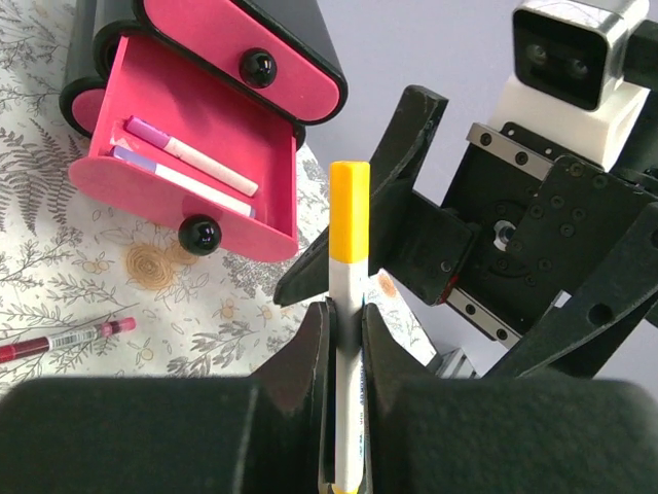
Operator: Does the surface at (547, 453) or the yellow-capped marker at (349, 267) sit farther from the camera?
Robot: The yellow-capped marker at (349, 267).
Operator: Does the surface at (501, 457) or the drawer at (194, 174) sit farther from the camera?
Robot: The drawer at (194, 174).
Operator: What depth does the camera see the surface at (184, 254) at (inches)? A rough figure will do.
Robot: Around 16 inches.
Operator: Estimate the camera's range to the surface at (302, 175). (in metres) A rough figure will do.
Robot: 0.64 metres or so.
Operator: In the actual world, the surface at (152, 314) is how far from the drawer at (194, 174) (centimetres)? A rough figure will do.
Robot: approx 12 centimetres
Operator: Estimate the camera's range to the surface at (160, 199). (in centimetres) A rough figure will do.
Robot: Close to 31 centimetres.
